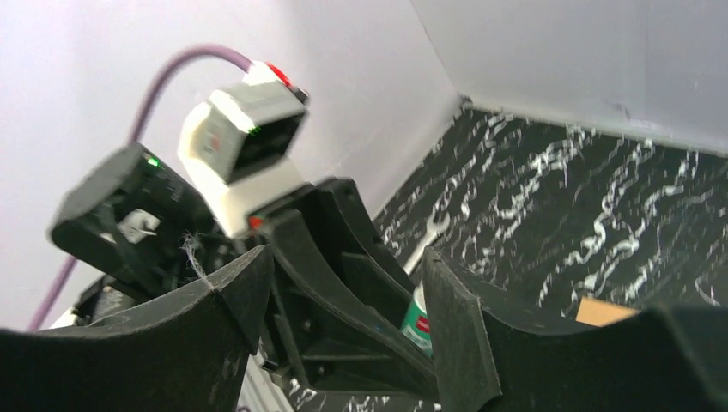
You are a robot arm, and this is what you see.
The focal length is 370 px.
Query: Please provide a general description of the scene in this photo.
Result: A black robotic arm with a purple cable extends over a dark, marble-patterned surface with white veins. A wrench-like tool, a partly hidden cylinder with a green and red label, and a tan object lie on the surface. Pale walls stand behind it, and dark gripper fingers fill the foreground.
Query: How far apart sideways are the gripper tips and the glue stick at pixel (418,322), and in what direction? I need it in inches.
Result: 1.3 to the right
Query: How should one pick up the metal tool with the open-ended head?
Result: Grip it by its handle.
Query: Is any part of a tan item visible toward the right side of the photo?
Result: Yes, it is partly visible.
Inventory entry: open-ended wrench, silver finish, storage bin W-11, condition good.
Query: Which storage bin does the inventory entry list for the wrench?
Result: W-11
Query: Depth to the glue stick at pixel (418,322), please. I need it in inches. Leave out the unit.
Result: 6.9
